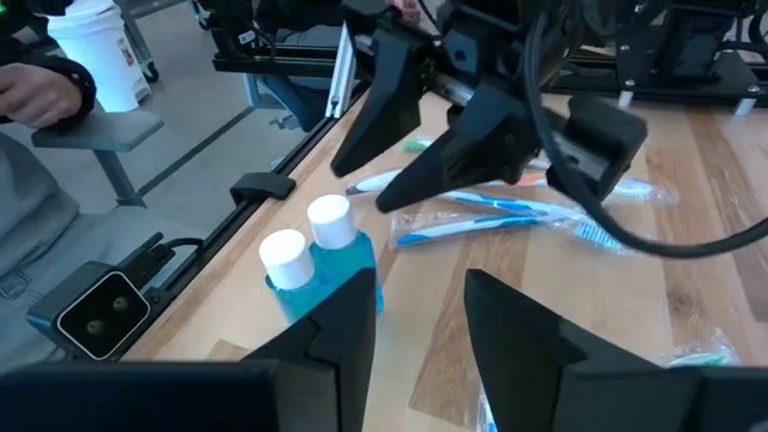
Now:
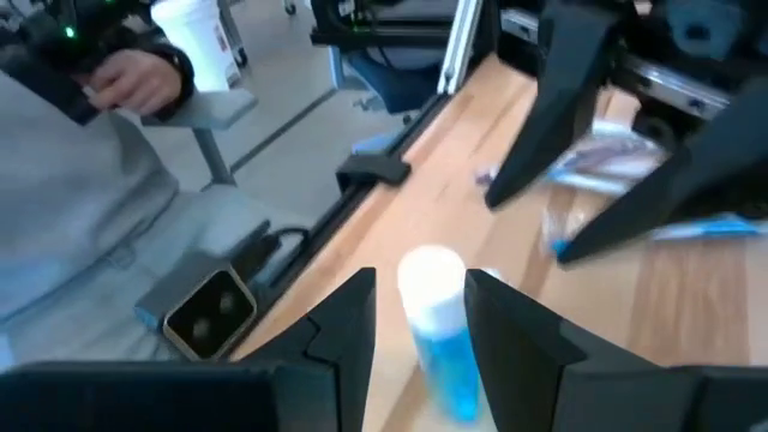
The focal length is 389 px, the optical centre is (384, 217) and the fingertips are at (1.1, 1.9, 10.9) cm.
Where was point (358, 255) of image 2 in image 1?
[243, 260]
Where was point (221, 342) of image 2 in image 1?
[117, 341]
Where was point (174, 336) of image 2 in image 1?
[67, 337]
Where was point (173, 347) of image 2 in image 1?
[66, 347]
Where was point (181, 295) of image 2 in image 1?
[73, 298]
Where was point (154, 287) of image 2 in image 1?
[49, 296]
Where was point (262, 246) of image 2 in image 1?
[153, 255]
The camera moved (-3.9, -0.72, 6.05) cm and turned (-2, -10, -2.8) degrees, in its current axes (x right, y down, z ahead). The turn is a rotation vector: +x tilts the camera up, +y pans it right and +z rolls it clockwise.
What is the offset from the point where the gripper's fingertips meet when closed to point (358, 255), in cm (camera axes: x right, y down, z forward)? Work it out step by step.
Same point in image 1: (243, 260)
Lens distortion: small
With the camera's turn undone = (243, 260) rotated by (2, 10, 2.8) degrees = (315, 240)
Parallax in x = 315 - 358 = -43 px
Pixels from centre = 315 - 384 = -69 px
Depth = (focal length × move right - pixels from centre × move ahead) / parallax = (389 × (-3.9) - (-69) × 6.05) / (-43) = (-1517.1 - (-417.45)) / (-43) = -1099.65 / (-43) = 25.6 cm
Right of the camera = (x - centre x) × depth / focal length = (358 - 384) × 25.6 / 389 = -1.7 cm
Down from the camera = (y - centre y) × depth / focal length = (255 - 217) × 25.6 / 389 = 2.5 cm
From the fingertips = (right, down, depth) - fingertips = (-1.7, 2.5, 25.6) - (1.1, 1.9, 10.9) = (-2.8, 0.6, 14.7) cm
Between the fingers? no
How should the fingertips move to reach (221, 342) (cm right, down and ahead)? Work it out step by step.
Same point in image 1: (117, 341)
Lens distortion: small
With the camera's turn undone = (117, 341) rotated by (2, 10, 2.8) degrees = (204, 305)
Parallax in y = 305 - 342 = -37 px
Pixels from centre = 305 - 217 = 88 px
Depth = (focal length × move down - pixels from centre × move ahead) / parallax = (389 × (-0.72) - 88 × 6.05) / (-37) = (-280.08 - 532.4) / (-37) = -812.48 / (-37) = 22.0 cm
Right of the camera = (x - centre x) × depth / focal length = (221 - 384) × 22.0 / 389 = -9.2 cm
Down from the camera = (y - centre y) × depth / focal length = (342 - 217) × 22.0 / 389 = 7.1 cm
From the fingertips = (right, down, depth) - fingertips = (-9.2, 7.1, 22.0) - (1.1, 1.9, 10.9) = (-10.3, 5.2, 11.1) cm
Between the fingers? no
